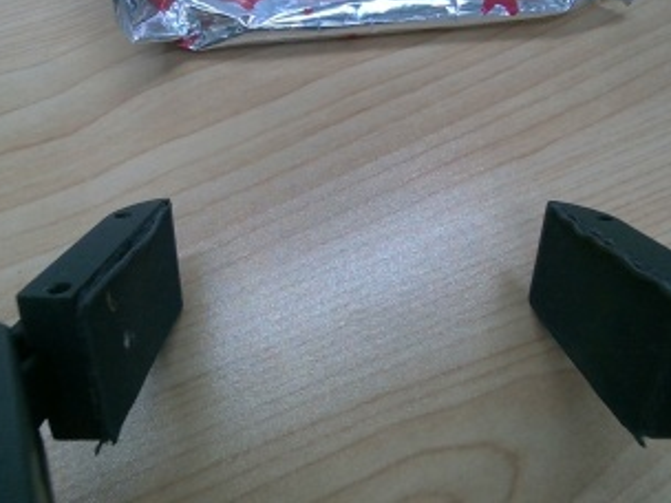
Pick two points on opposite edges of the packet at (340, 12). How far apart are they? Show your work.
True size: about 12.2 cm
Edges: (115, 12), (566, 12)
Apparent size = 566 - 115 = 451 px
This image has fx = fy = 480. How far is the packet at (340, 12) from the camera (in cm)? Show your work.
Distance = focal length * true size / apparent size = 480 * 12.2 / 451 = 13.0 cm
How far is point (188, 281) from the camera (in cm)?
10.6
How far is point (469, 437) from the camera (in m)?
0.094
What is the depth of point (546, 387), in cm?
9.9
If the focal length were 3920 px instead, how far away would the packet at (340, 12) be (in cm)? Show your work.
Distance = focal length * true size / apparent size = 3920 * 12.2 / 451 = 106.0 cm
